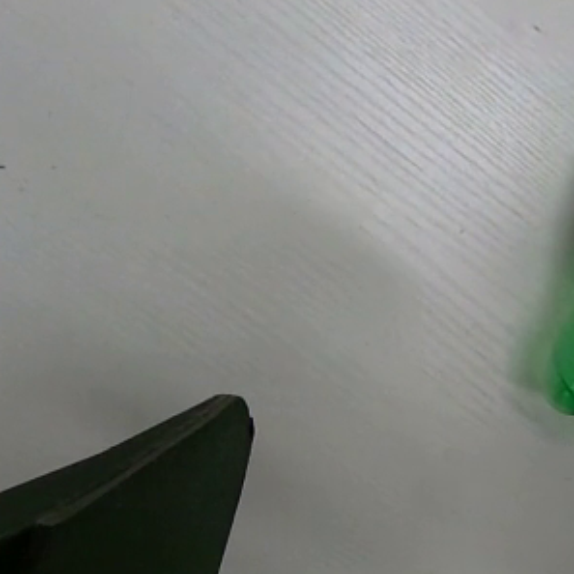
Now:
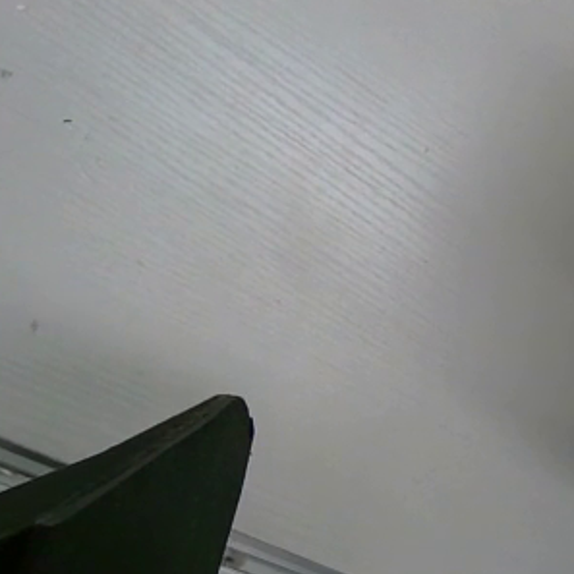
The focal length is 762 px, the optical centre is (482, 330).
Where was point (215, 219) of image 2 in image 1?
[174, 299]
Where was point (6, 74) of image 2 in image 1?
out of view
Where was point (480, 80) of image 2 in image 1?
[551, 143]
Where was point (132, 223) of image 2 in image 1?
[70, 296]
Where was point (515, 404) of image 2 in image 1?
[533, 558]
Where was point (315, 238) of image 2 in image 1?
[300, 333]
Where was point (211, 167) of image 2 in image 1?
[177, 234]
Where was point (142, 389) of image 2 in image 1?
hidden
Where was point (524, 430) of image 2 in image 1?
out of view
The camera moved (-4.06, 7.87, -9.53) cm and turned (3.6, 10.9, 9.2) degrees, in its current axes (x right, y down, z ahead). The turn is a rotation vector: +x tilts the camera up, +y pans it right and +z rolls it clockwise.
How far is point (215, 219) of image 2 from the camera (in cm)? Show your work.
In image 1: (174, 299)
Lens distortion: small
Corrected for the turn = (174, 299) rotated by (-3.6, -10.9, -9.2) degrees = (-8, 413)
Parallax in x = -8 - 215 = -223 px
Pixels from centre = -8 - 482 = -490 px
Depth = (focal length * move right - pixels from centre * move ahead) / parallax = (762 * (-4.06) - (-490) * (-9.53)) / (-223) = (-3093.72 - 4669.7) / (-223) = -7763.42 / (-223) = 34.8 cm
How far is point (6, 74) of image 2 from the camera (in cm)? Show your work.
In image 1: out of view, so can't triangulate
Estimated depth ~ 31.0 cm
